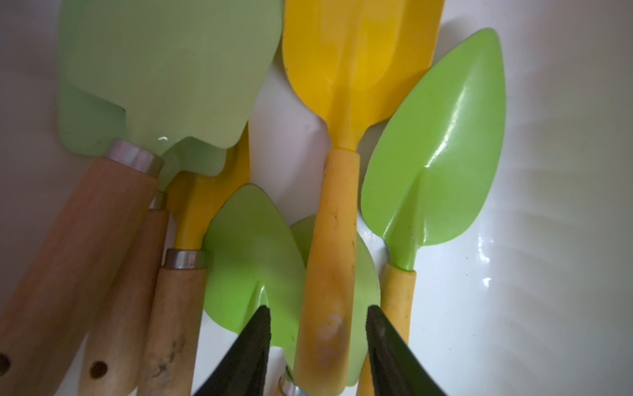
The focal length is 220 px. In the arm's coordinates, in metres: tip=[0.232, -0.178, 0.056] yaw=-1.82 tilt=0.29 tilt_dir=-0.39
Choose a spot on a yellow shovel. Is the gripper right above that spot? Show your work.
Yellow shovel: pixel (337, 205)
Spot straight below the gripper: (317, 319)
Offset right in the image ≈ 0.009 m
Offset up in the image ≈ 0.045 m
Image right, in the arm's axes = (cos(yaw), sin(yaw)) = (cos(-1.82), sin(-1.82)) = (-0.247, -0.969)
Image up, in the arm's axes = (-sin(yaw), cos(yaw)) = (0.969, -0.247)
Move = offset right × image right + offset up × image up = 0.009 × (-0.247, -0.969) + 0.045 × (0.969, -0.247) = (0.041, -0.020) m
New position = tip + move = (0.232, -0.178) + (0.041, -0.020) = (0.273, -0.198) m
Distance to move = √(0.041² + (-0.020)²) = 0.046 m
Lined up (within 0.02 m)? 0.046 ≥ 0.02, so no
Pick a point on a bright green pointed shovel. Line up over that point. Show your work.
Bright green pointed shovel: pixel (438, 154)
Spot straight below the gripper: (317, 319)
Offset right in the image ≈ 0.060 m
Offset up in the image ≈ 0.066 m
Image right, in the arm's axes = (cos(yaw), sin(yaw)) = (cos(-1.82), sin(-1.82)) = (-0.247, -0.969)
Image up, in the arm's axes = (-sin(yaw), cos(yaw)) = (0.969, -0.247)
Move = offset right × image right + offset up × image up = 0.060 × (-0.247, -0.969) + 0.066 × (0.969, -0.247) = (0.049, -0.074) m
New position = tip + move = (0.232, -0.178) + (0.049, -0.074) = (0.281, -0.252) m
Distance to move = √(0.049² + (-0.074)²) = 0.089 m
Already lined up (within 0.02 m)? 0.089 ≥ 0.02, so no
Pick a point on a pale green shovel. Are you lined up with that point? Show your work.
Pale green shovel: pixel (164, 76)
Spot straight below the gripper: (317, 319)
Offset right in the image ≈ -0.059 m
Offset up in the image ≈ 0.094 m
Image right, in the arm's axes = (cos(yaw), sin(yaw)) = (cos(-1.82), sin(-1.82)) = (-0.247, -0.969)
Image up, in the arm's axes = (-sin(yaw), cos(yaw)) = (0.969, -0.247)
Move = offset right × image right + offset up × image up = -0.059 × (-0.247, -0.969) + 0.094 × (0.969, -0.247) = (0.106, 0.034) m
New position = tip + move = (0.232, -0.178) + (0.106, 0.034) = (0.338, -0.144) m
Distance to move = √(0.106² + 0.034²) = 0.111 m
Lined up (within 0.02 m)? 0.111 ≥ 0.02, so no
